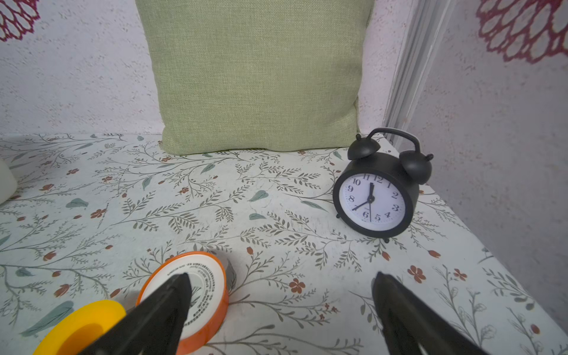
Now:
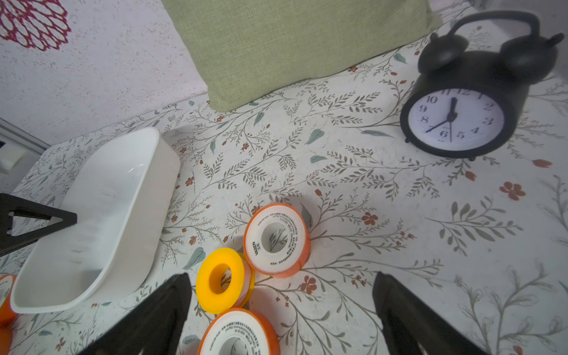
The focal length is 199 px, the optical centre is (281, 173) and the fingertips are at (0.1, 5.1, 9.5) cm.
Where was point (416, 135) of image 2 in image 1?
[345, 211]
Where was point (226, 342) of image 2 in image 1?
out of view
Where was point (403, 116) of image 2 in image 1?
[335, 192]
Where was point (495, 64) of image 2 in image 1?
[397, 164]
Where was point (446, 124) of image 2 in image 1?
[367, 205]
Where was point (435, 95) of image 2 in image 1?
[358, 179]
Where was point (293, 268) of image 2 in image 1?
[197, 337]
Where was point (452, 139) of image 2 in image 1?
[371, 220]
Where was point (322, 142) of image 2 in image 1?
[264, 203]
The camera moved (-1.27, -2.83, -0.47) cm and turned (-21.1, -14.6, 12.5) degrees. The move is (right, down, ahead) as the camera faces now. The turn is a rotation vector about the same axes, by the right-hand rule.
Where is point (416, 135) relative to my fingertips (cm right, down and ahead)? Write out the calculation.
In image 1: (345, 211)
Lens distortion: small, but non-square pixels can throw off triangulation
Estimated depth ≈ 22.2 cm
Right of the camera ≈ 15.2 cm
Down from the camera ≈ -4.0 cm
From the fingertips = (right, down, depth) - fingertips = (15.2, -4.0, 22.2) - (0.1, 5.1, 9.5) = (15.1, -9.1, 12.7) cm
If I closed now, would that point be between the fingertips? no
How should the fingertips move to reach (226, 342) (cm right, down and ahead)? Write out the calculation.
In image 1: out of view, so can't triangulate
Estimated depth ≈ 18.5 cm
Right of the camera ≈ -5.1 cm
Down from the camera ≈ 14.6 cm
From the fingertips = (right, down, depth) - fingertips = (-5.1, 14.6, 18.5) - (0.1, 5.1, 9.5) = (-5.2, 9.5, 9.0) cm
If I closed now, would that point be between the fingertips? no
